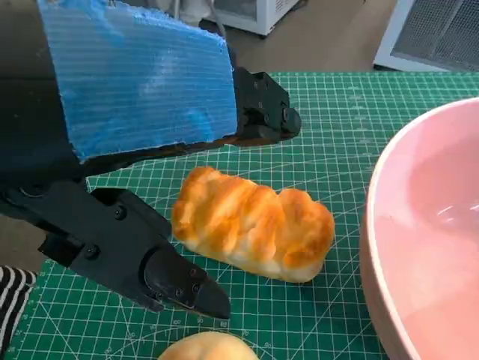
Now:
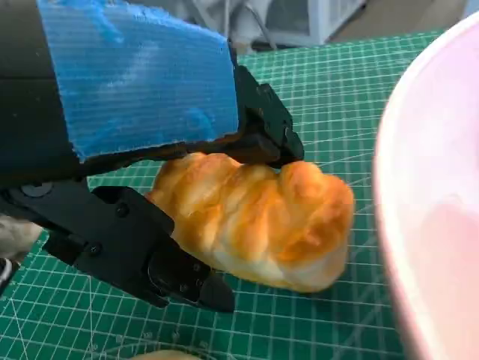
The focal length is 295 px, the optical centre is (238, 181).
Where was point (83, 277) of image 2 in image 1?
hidden
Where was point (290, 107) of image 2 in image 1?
hidden
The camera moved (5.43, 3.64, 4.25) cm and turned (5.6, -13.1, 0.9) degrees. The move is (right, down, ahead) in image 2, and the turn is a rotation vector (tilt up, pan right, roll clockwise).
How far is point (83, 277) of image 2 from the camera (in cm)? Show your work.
In image 1: hidden, so can't triangulate
Depth ≈ 19.0 cm
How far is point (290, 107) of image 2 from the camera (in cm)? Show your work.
In image 1: hidden, so can't triangulate
Depth ≈ 24.2 cm
